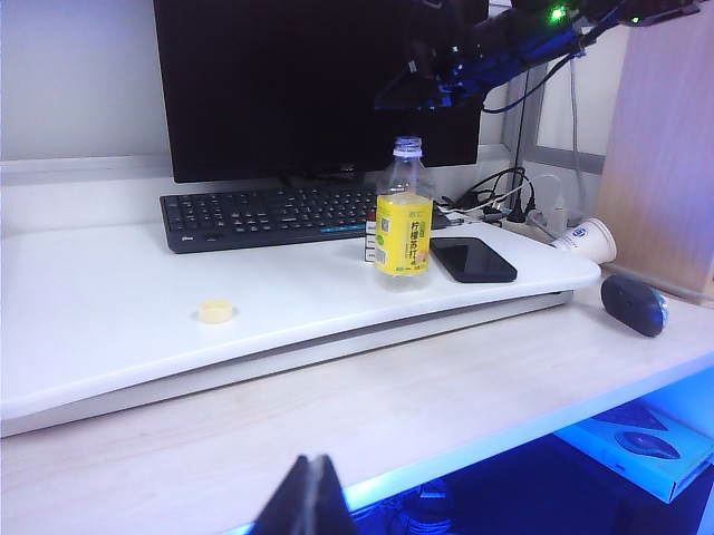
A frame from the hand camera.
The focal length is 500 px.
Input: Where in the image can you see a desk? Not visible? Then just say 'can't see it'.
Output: [368, 419]
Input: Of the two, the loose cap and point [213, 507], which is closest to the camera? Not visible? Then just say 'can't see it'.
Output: point [213, 507]
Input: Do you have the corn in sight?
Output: nope
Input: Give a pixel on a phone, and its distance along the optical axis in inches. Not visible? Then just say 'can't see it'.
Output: [473, 258], 27 in
